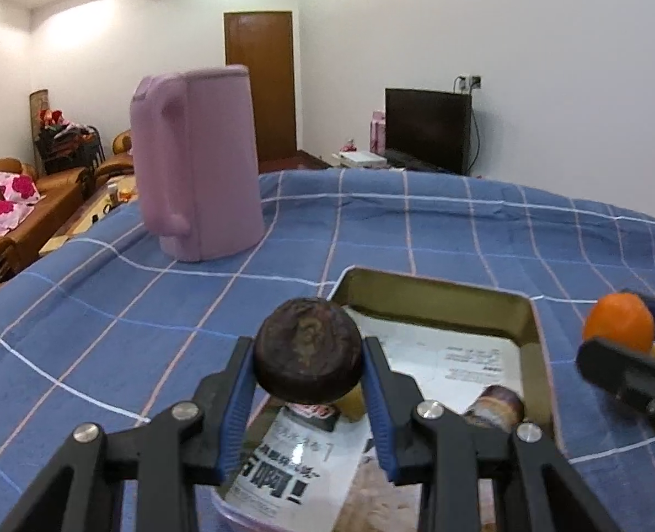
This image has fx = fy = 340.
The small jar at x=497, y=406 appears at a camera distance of 15 centimetres.
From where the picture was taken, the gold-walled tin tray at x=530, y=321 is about 21 centimetres away.
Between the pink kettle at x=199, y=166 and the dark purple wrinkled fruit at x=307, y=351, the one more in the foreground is the dark purple wrinkled fruit.
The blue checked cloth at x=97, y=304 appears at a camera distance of 27 centimetres.
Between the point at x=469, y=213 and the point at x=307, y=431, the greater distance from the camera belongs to the point at x=469, y=213.
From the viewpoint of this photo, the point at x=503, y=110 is 135 centimetres away.
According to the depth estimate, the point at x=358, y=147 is 289 centimetres from the camera.
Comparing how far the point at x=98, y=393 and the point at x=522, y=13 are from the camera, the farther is the point at x=522, y=13.
